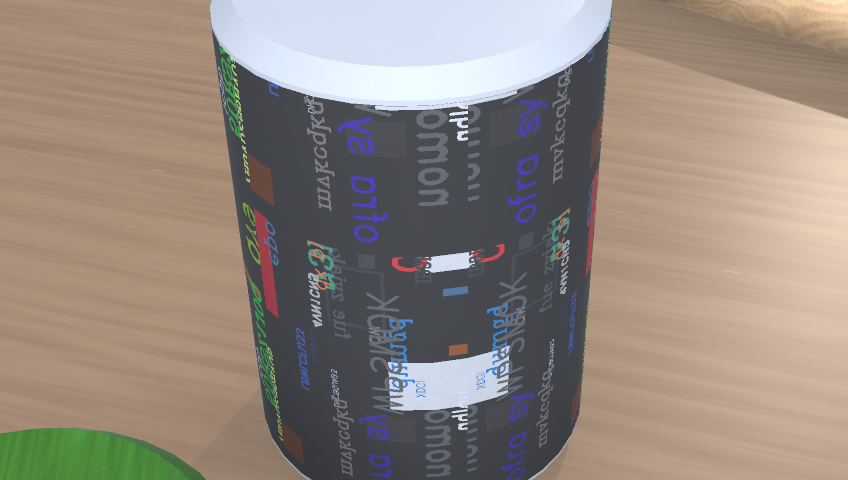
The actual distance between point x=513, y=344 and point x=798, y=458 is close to 8 cm.
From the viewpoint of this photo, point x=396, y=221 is 22 cm away.
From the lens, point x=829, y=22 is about 41 cm away.
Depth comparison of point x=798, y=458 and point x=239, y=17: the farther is point x=798, y=458.
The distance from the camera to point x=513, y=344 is 25 cm.
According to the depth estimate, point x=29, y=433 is 25 cm from the camera.
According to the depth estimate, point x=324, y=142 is 21 cm from the camera.
